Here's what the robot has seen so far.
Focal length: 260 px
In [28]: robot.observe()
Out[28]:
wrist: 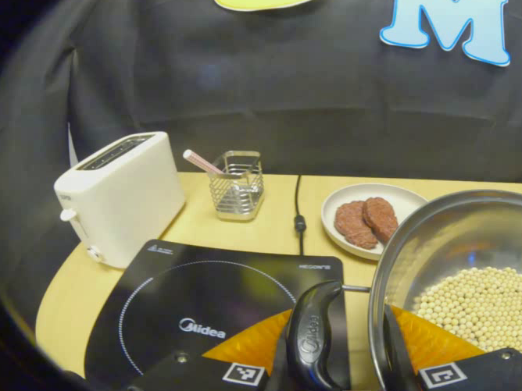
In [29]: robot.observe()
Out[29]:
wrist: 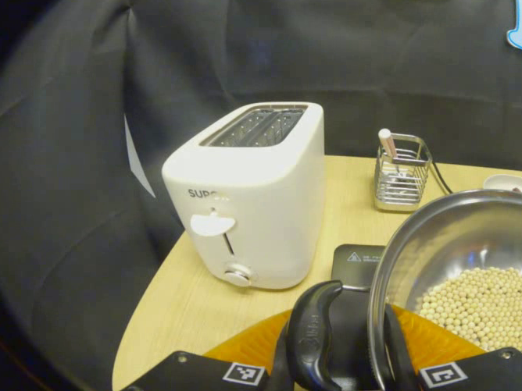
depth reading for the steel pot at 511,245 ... 5.8 inches
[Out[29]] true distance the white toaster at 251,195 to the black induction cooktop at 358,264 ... 4.9 inches
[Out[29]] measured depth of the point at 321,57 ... 16.9 inches
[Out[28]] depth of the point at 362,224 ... 15.1 inches
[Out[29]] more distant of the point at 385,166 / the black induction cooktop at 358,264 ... the point at 385,166
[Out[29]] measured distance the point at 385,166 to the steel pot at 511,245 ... 9.7 inches
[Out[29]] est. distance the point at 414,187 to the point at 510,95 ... 16.1 inches
